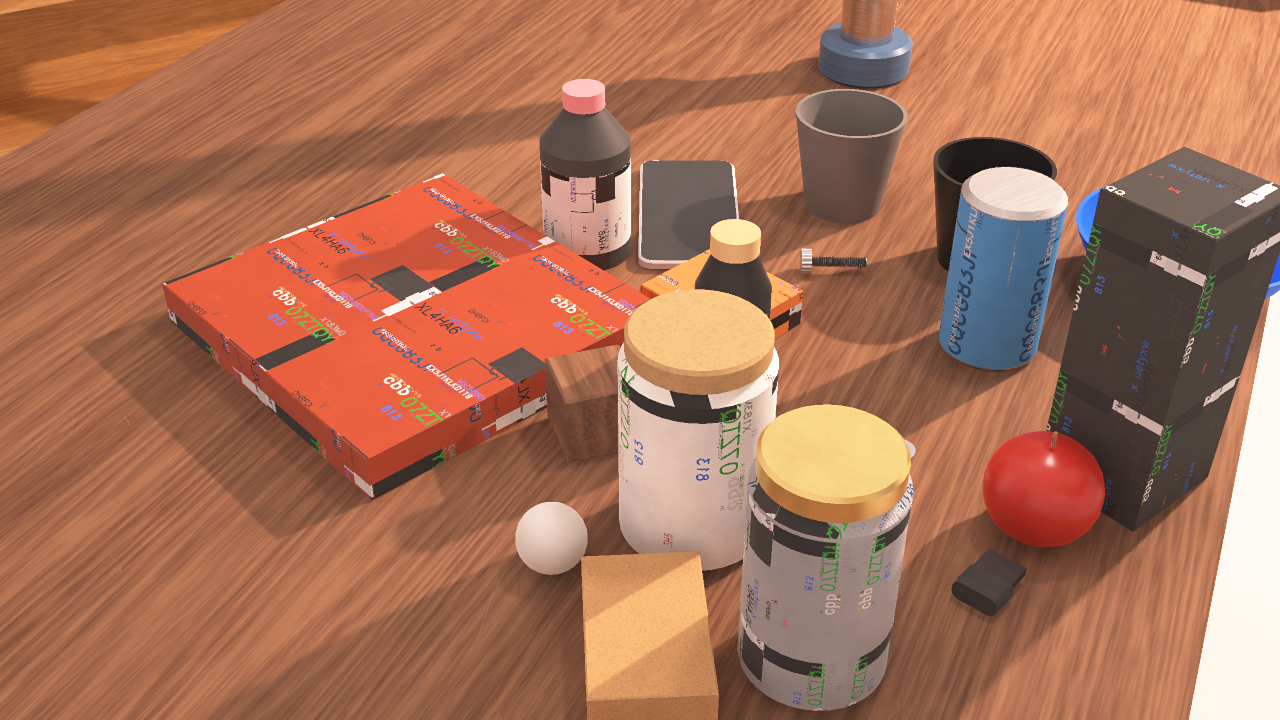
Of the two, the box at pixel (x=647, y=638) and the point at (x=931, y=303), the one nearest the camera is the box at pixel (x=647, y=638).
Looking at the cup at pixel (x=843, y=161) and the jar at pixel (x=692, y=421), the one further back is the cup.
Of the point at (x=720, y=75) and the point at (x=976, y=159), the shallower in depth is the point at (x=976, y=159).
By my estimate, the point at (x=1256, y=433) is 216.6 centimetres from the camera.
The segment joining the cup at pixel (x=843, y=161) and the jar at pixel (x=692, y=421) has a length of 40.3 centimetres.
The depth of the point at (x=850, y=154) is 102.9 centimetres.
